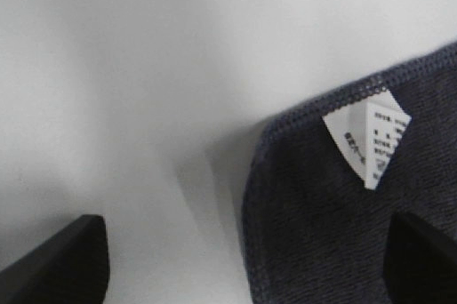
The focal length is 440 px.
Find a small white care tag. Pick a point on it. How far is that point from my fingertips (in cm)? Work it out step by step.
Where the fingertips would meet: pixel (246, 246), depth ≈ 12.1 cm
Small white care tag: pixel (367, 128), depth ≈ 14.8 cm
Forward = object depth - fingertip depth = 14.8 - 12.1 = 2.7 cm
Right of the fingertips ≈ 4.1 cm
Down from the fingertips ≈ -3.3 cm
Distance = √(forward² + right² + down²) = √(2.7² + 4.1² + (-3.3)²) = 5.9 cm
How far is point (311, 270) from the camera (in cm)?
14.5
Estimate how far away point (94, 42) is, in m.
0.13
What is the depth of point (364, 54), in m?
0.15
